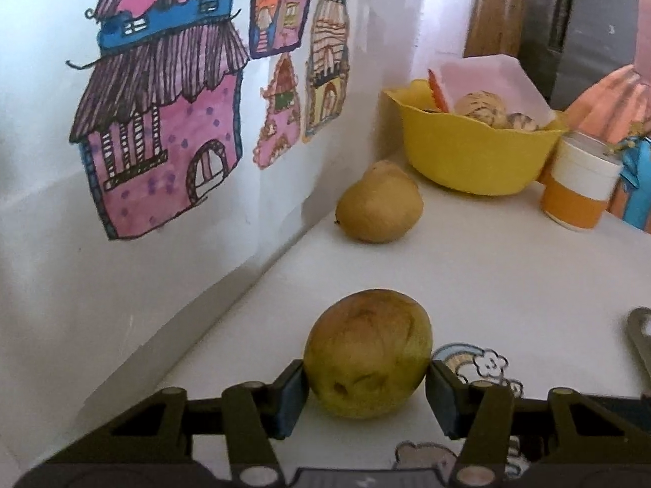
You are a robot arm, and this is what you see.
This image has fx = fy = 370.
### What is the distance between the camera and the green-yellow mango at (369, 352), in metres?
roughly 0.128 m

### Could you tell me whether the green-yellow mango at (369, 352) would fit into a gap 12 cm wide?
yes

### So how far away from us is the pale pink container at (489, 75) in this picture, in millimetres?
roughly 356 mm

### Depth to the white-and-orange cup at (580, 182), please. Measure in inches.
roughly 13.7 in

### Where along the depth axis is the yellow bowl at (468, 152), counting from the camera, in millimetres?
roughly 338 mm

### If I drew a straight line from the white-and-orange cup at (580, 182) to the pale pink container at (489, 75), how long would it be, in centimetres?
roughly 15.8 cm

